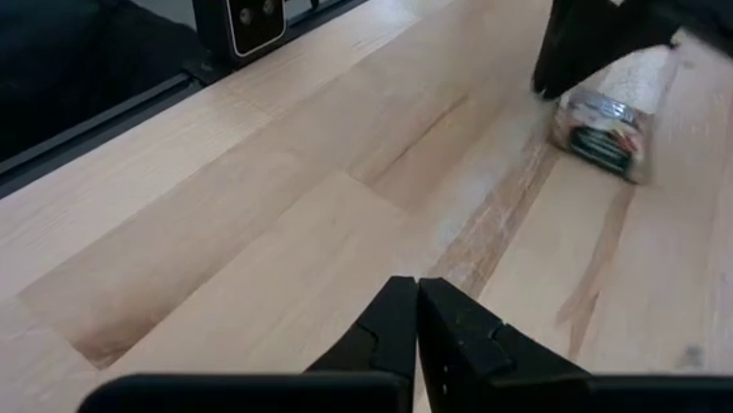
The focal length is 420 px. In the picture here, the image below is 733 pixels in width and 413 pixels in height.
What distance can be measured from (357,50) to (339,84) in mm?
41

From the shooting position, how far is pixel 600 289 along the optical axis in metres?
0.202

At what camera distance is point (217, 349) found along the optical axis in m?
0.156

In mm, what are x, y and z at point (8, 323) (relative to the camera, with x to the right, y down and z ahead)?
(-126, 41, 151)

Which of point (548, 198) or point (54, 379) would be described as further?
point (548, 198)

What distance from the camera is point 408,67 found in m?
0.289

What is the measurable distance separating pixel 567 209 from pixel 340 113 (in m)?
0.139

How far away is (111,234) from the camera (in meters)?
0.178

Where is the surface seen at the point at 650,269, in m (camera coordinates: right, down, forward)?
(0.146, 0.033, 0.214)

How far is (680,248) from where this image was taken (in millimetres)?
227

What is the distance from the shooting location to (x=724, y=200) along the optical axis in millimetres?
259

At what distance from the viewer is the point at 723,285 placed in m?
0.216

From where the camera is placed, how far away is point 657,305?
0.202 m

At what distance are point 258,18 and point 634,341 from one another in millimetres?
255

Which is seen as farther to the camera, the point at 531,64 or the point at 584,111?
the point at 531,64

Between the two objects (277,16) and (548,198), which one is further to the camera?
(277,16)

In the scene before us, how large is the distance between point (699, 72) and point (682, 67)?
14mm

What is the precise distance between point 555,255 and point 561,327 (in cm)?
3.9

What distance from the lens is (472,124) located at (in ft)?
0.861

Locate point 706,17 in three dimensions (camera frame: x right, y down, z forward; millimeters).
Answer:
(184, -102, 227)

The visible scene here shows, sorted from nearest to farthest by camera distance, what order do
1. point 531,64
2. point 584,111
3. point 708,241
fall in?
point 708,241 → point 584,111 → point 531,64

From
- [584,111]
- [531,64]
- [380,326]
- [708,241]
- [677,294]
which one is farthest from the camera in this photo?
[531,64]

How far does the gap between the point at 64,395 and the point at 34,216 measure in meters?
0.079
